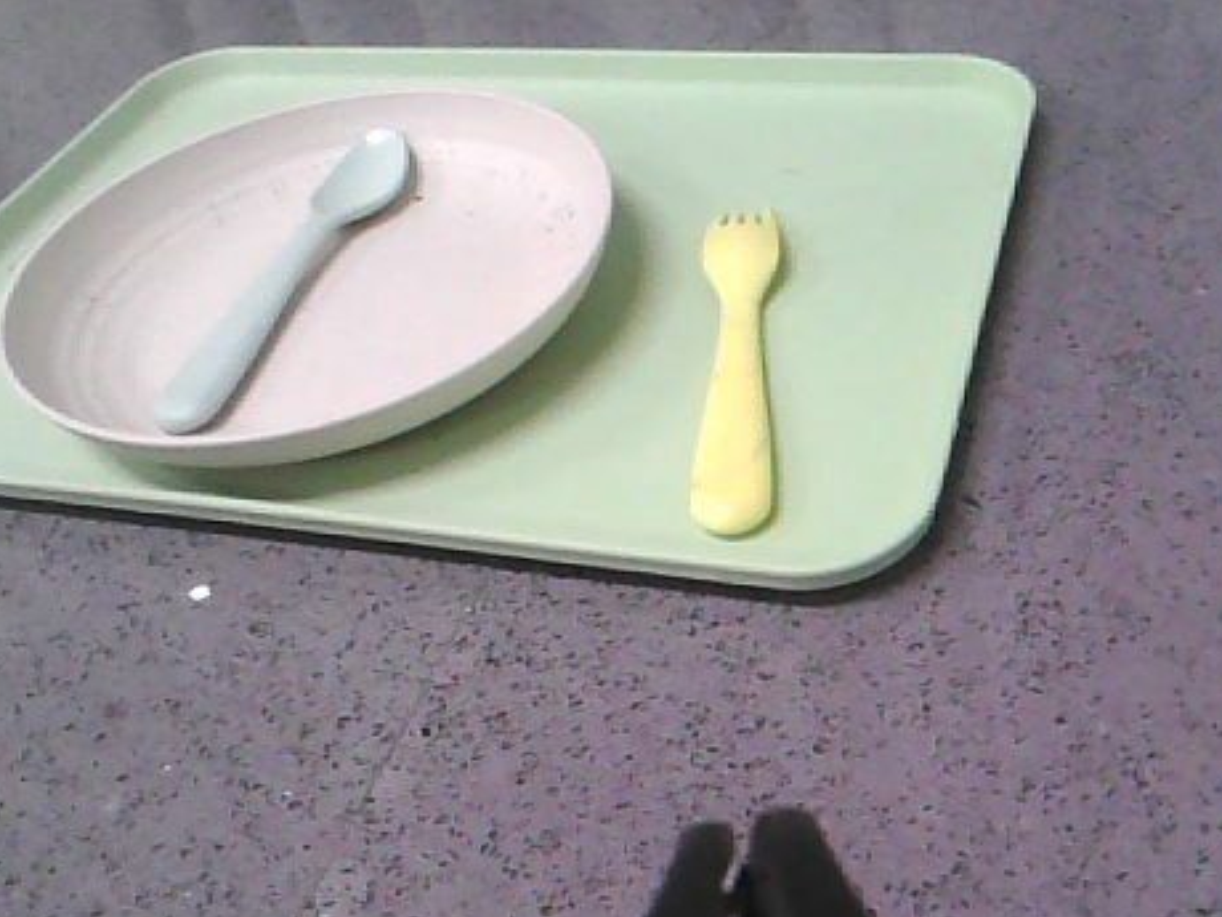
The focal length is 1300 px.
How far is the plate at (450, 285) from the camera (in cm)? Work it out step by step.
Actual size: about 19.0 cm
Opposite edges: (9, 371), (610, 194)
Size in the image = sqrt((610 - 9)^2 + (371 - 194)^2) = 627 px
Depth = focal length * actual size / size in the image = 1300 * 19.0 / 627 = 39.4 cm
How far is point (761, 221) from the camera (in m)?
0.438
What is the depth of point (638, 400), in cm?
39.2
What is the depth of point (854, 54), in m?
0.504
